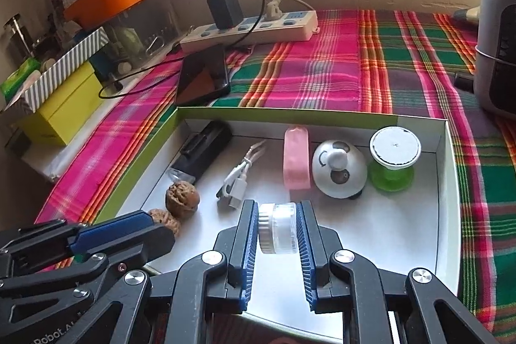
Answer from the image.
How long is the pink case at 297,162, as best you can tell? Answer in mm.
49 millimeters
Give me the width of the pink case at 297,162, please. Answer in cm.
1.8 centimeters
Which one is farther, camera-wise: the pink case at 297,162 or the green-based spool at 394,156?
the pink case
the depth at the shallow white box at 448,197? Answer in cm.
12.6 centimeters
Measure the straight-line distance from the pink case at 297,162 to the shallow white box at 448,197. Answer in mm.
104 millimeters
